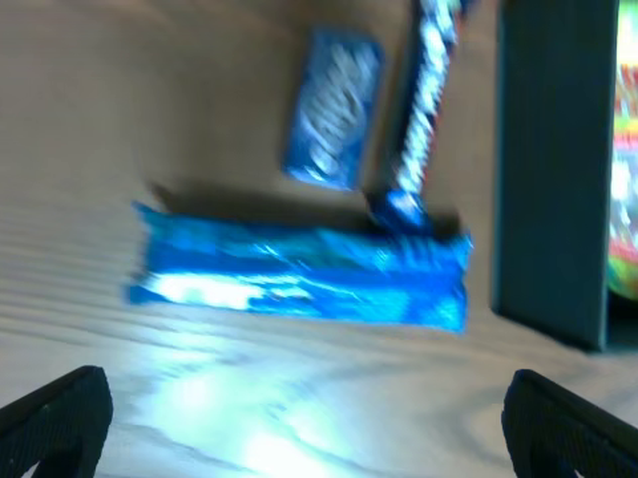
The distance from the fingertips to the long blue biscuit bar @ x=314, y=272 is 0.11 m.
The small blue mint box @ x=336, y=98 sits 0.16 m from the gripper's fingertips.
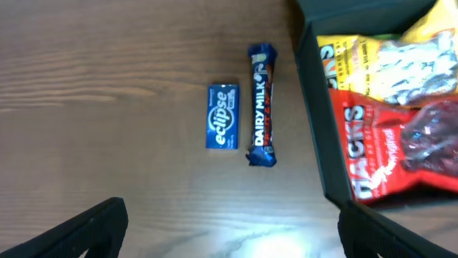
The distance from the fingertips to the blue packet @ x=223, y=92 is 0.20 m.
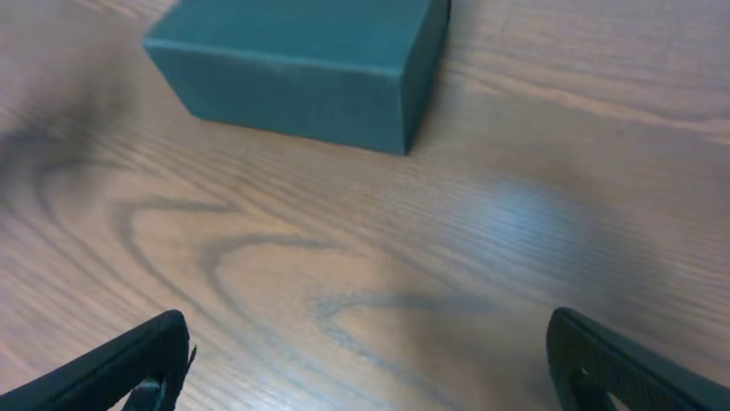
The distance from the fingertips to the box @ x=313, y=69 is 0.19 m.
